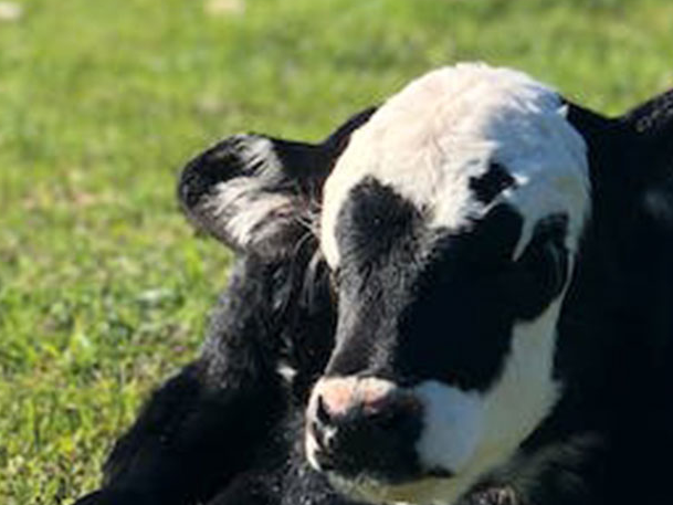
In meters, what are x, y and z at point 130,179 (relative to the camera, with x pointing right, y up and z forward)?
(-0.84, 0.30, 8.38)

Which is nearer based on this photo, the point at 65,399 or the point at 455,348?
the point at 455,348

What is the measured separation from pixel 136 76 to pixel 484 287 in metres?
6.94

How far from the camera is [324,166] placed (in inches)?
154

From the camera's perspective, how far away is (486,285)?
3.59 meters

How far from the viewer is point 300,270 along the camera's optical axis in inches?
160

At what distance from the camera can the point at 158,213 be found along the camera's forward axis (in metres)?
7.80

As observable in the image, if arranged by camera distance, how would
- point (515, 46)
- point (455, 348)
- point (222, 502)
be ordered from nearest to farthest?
1. point (455, 348)
2. point (222, 502)
3. point (515, 46)

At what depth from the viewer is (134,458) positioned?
4672 mm

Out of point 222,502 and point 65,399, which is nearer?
point 222,502

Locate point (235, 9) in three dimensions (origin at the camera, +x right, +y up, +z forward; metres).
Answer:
(-0.58, 1.41, 11.88)

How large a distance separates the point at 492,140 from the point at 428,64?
664cm

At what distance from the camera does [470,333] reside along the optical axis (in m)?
3.53

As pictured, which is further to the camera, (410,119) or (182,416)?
(182,416)

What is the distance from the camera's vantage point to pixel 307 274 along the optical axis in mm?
3989

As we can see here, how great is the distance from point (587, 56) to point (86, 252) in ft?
12.7

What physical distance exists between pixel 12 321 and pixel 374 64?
4.48 meters

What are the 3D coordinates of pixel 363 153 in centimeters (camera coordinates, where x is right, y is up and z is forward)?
(5, 18, 373)

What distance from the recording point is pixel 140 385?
18.5ft

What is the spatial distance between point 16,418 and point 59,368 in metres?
0.41

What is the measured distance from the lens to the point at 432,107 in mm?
3763

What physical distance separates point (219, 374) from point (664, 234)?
1221 mm

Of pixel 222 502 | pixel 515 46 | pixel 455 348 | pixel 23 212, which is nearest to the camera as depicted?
pixel 455 348
